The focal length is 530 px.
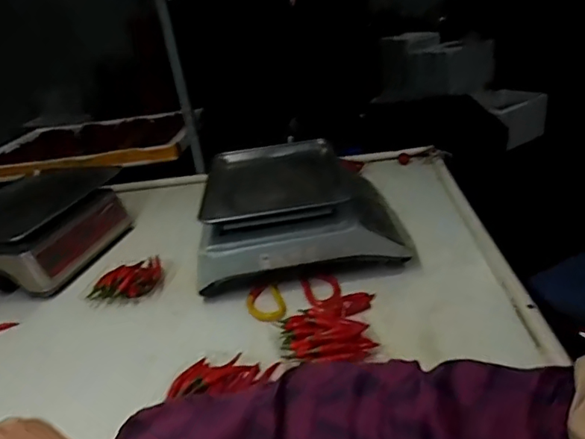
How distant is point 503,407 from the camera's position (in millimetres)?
242

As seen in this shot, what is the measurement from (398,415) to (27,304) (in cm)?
82.0

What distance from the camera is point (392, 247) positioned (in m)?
0.830

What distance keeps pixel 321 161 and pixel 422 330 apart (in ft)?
1.410

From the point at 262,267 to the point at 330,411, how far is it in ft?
1.803

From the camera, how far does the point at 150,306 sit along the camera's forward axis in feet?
2.810

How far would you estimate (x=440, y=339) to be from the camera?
2.327ft

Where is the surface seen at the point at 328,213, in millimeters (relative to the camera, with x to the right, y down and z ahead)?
(57, -9, 843)

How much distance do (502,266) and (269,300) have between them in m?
0.356

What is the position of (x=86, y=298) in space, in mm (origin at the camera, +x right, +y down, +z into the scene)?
(-342, 131, 883)

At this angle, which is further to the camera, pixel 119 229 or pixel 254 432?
pixel 119 229

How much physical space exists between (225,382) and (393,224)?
1.425ft

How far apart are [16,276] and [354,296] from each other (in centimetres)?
58.7

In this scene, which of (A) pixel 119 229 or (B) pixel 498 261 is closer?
(B) pixel 498 261

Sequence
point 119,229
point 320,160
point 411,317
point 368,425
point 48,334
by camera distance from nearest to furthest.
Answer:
point 368,425 < point 411,317 < point 48,334 < point 320,160 < point 119,229

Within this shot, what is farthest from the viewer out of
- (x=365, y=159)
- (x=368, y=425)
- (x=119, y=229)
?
(x=365, y=159)

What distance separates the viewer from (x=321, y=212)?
32.82 inches

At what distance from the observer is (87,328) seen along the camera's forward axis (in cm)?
83.6

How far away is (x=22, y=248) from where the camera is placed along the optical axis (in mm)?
895

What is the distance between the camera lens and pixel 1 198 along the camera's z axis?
1.025 meters

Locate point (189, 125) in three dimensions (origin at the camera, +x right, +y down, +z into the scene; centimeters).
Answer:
(-27.6, -25.0, 141.7)

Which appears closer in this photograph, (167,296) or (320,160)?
(167,296)

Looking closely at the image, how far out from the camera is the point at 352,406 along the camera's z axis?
27.5 centimetres
